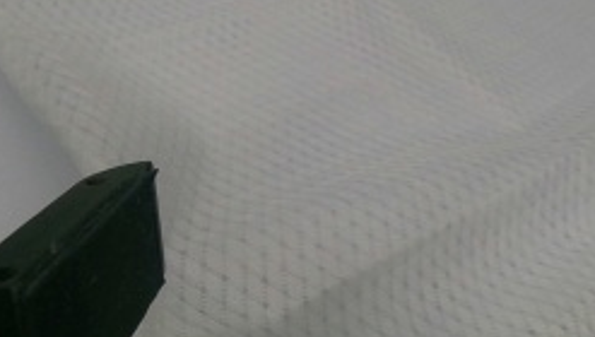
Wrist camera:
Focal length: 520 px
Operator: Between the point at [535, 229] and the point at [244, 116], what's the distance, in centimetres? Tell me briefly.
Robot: Straight-line distance, the point at [535, 229] to the point at [244, 116]: 12.4cm.
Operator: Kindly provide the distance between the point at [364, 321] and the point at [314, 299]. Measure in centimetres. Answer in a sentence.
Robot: The point at [364, 321] and the point at [314, 299] sit about 1.8cm from each other.
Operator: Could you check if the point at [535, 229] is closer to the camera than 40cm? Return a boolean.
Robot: true
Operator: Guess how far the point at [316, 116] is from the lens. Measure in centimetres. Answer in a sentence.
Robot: The point at [316, 116] appears at a camera distance of 22.2cm.
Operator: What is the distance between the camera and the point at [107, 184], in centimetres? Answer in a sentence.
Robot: The scene depth at the point at [107, 184] is 9.0cm.
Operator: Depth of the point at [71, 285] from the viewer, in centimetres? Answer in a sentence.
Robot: From the viewpoint of this photo, the point at [71, 285] is 7.2cm away.
